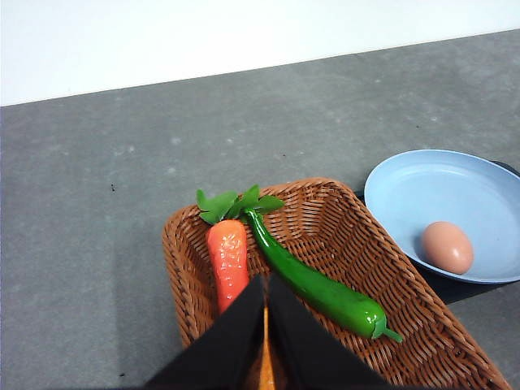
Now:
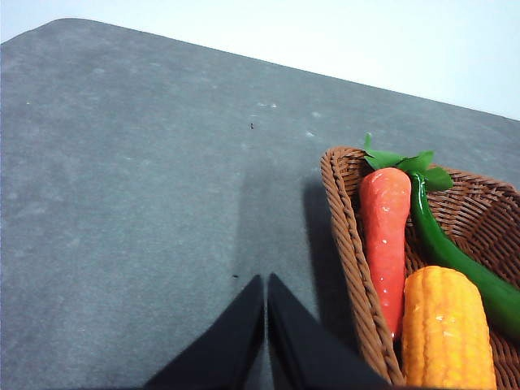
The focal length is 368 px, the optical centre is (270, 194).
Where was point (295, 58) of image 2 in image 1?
[142, 75]
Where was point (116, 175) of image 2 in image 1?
out of view
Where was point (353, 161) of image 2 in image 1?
[194, 218]
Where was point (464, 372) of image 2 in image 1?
out of view
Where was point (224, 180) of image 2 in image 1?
[95, 271]
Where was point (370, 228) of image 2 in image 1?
[217, 286]
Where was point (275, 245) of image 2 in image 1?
[154, 322]
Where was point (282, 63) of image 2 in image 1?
[132, 85]
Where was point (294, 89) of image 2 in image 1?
[149, 116]
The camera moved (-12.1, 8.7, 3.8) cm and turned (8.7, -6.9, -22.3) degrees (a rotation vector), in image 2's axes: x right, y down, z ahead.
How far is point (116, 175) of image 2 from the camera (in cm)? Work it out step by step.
Same point in image 1: out of view, so can't triangulate
Depth by eye ≈ 33.1 cm
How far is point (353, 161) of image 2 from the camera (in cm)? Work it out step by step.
Same point in image 1: (194, 218)
Lens distortion: small
Corrected for the turn = (194, 218) rotated by (-8.7, 6.9, 22.3) degrees = (223, 250)
Shift in x = 223 - 353 = -130 px
Pixels from centre = 223 - 270 = -47 px
Depth = (focal length × move right - pixels from centre × move ahead) / shift = (368 × (-12.1) - (-47) × 3.8) / (-130) = (-4452.8 - (-178.6)) / (-130) = -4274.2 / (-130) = 32.9 cm
